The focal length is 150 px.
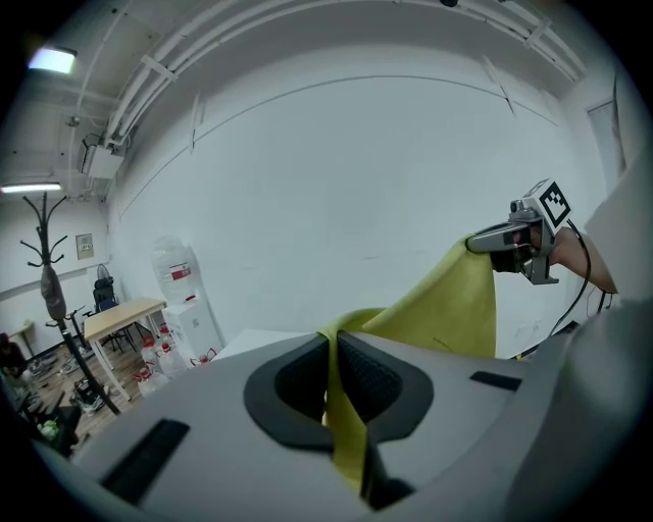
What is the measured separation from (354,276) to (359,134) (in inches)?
29.85

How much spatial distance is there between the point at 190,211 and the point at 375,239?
1.352 metres

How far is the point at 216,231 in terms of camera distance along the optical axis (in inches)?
35.96

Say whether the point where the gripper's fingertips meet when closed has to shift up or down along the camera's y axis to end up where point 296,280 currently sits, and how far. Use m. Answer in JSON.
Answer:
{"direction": "down", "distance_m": 0.071}

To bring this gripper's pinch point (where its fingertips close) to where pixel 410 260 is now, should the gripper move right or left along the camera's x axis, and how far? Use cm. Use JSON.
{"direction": "right", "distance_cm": 41.4}

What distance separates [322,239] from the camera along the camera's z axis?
0.794m

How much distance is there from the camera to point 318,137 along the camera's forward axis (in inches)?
27.59

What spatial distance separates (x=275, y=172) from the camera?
77.6 cm

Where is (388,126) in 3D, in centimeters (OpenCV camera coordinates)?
(31.6, -69.4, 62.7)

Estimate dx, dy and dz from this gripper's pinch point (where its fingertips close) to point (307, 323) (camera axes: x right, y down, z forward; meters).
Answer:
(-0.131, 0.344, 0.789)

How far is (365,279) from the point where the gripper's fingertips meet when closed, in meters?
0.705

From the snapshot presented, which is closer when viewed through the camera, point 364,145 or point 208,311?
point 364,145

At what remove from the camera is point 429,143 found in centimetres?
60.4

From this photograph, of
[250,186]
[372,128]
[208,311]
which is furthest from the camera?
[208,311]

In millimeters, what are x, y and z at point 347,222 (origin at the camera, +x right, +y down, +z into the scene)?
(99, -184, 758)

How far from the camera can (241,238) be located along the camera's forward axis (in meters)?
0.884

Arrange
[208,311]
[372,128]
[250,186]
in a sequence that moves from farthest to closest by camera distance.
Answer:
[208,311], [250,186], [372,128]

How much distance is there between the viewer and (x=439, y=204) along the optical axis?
2.151 feet

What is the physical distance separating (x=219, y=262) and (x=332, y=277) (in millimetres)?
792

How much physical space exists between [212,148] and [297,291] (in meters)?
1.192

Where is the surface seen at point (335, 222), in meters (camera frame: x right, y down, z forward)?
(0.038, -0.186, 0.769)

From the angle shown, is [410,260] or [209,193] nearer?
[410,260]

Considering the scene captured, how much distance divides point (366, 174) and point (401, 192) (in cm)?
19.2

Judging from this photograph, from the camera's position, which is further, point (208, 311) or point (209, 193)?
point (208, 311)

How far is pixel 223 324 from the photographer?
105.1 cm

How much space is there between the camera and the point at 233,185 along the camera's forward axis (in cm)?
83.4

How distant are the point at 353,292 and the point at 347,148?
76.1 cm
